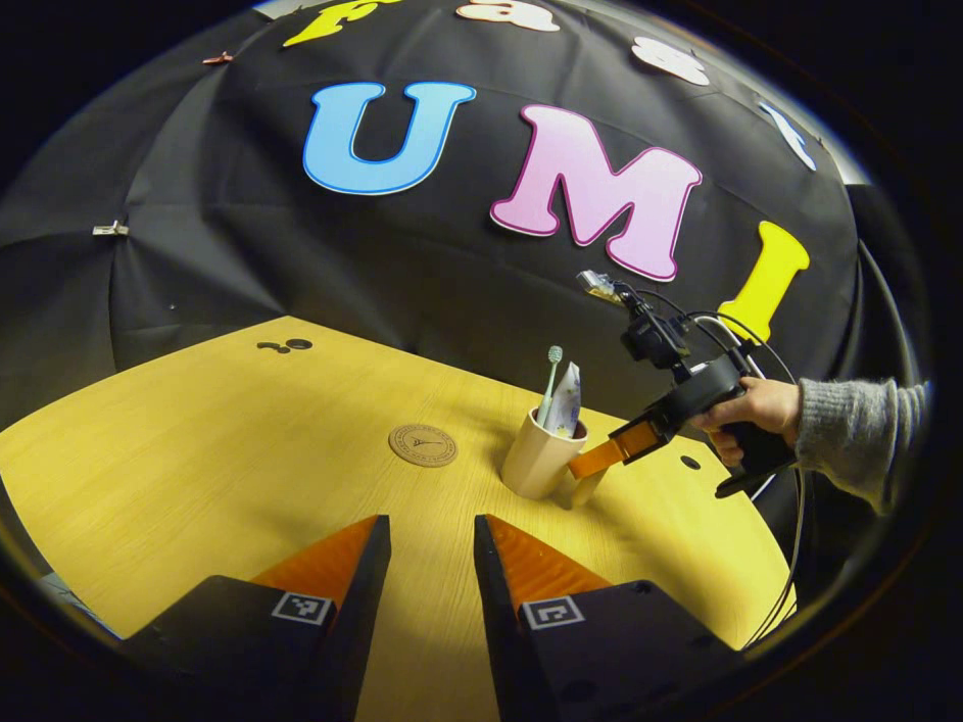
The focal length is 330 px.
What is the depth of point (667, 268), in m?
0.46
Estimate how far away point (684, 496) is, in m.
0.42
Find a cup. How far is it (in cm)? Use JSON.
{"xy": [537, 462], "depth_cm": 34.2}
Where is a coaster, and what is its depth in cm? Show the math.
Pixel: (422, 445)
Edges: (388, 440), (457, 451)
Span in pixels = sqrt((457 - 388)**2 + (451 - 440)**2) = 70 px
Actual span ~ 9.4 cm
Depth = focal length * actual span / span in pixels = 330 * 9.4 / 70 = 44.3 cm
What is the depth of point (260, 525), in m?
0.23
